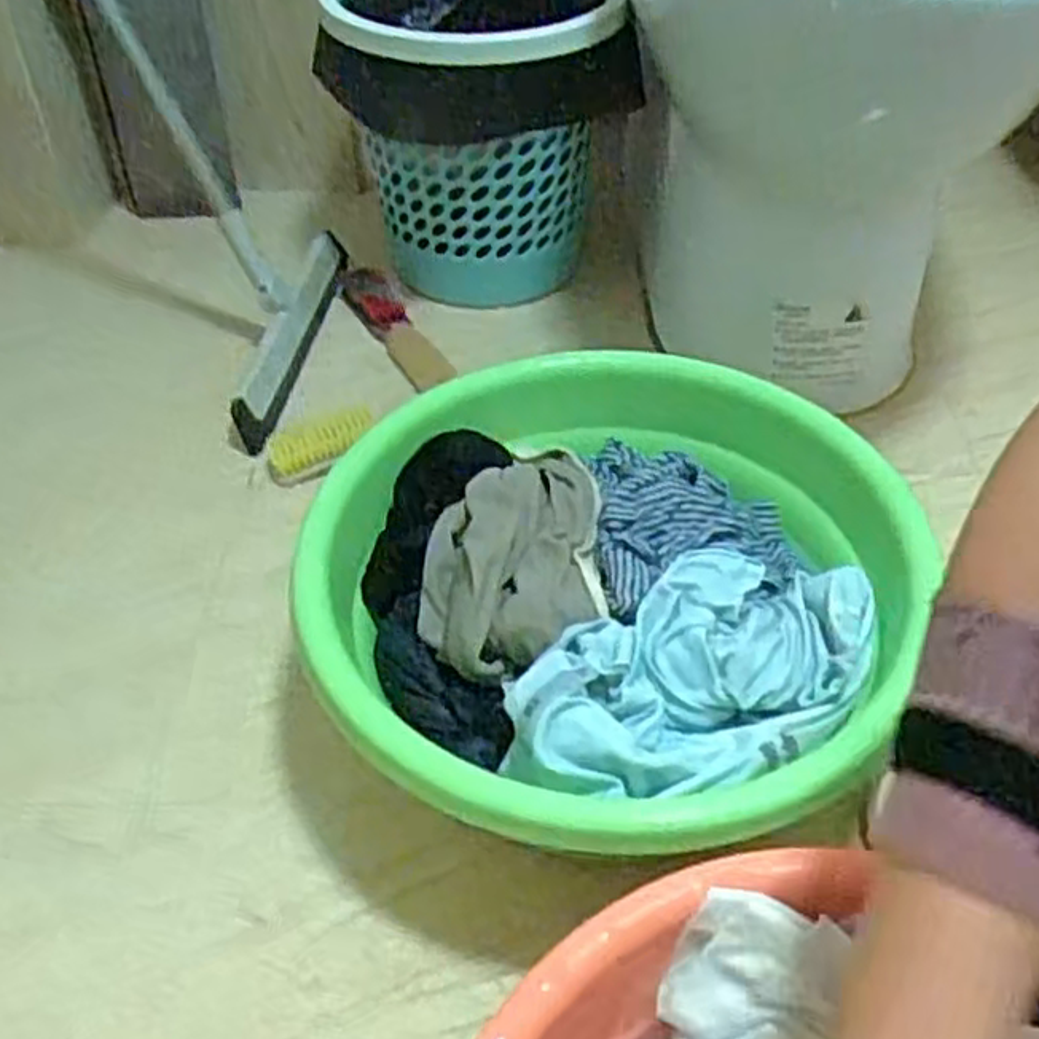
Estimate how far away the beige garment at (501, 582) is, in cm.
62.9
